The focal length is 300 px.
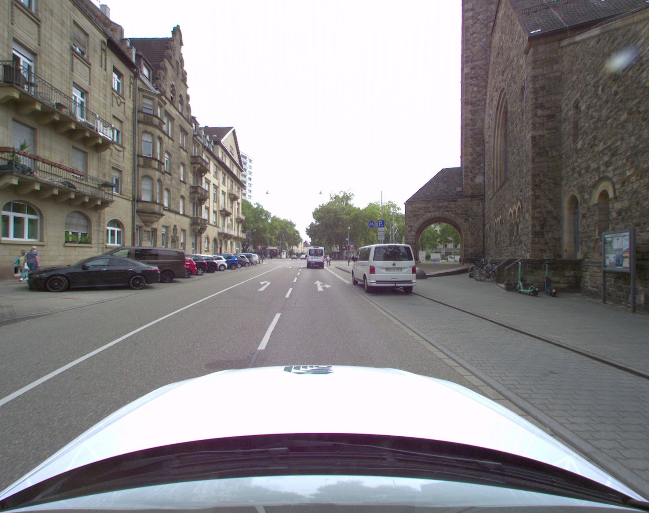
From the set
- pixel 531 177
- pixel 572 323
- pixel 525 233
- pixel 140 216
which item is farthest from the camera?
pixel 140 216

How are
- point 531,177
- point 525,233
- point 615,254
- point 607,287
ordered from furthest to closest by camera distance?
point 525,233, point 531,177, point 607,287, point 615,254

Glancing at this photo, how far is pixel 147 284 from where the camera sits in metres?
12.7

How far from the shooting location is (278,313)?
7763mm

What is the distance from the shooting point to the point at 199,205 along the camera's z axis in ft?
119

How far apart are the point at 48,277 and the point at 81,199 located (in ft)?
23.4

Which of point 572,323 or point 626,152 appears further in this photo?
point 626,152

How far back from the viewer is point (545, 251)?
43.9ft

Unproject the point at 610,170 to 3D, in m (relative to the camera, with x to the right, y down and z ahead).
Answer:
(8.44, -2.52, 9.44)

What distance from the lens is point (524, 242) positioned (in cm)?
1464

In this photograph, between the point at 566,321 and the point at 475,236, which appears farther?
the point at 475,236

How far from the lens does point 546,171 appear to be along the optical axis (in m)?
13.4

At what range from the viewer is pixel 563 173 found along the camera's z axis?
13138 millimetres

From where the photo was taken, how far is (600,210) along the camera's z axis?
10.2 meters

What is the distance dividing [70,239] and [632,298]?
23.6 metres

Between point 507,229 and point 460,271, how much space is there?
4584mm

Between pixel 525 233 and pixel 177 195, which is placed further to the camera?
pixel 177 195

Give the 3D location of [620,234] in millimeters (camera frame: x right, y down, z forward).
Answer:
(7601, -570, 8266)

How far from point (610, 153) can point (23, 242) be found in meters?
22.9

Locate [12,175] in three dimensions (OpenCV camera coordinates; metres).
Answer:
(-13.21, -3.37, 11.49)

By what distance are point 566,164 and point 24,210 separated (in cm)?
2449

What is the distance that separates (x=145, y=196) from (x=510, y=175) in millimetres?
26079

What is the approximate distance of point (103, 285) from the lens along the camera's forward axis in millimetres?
11630
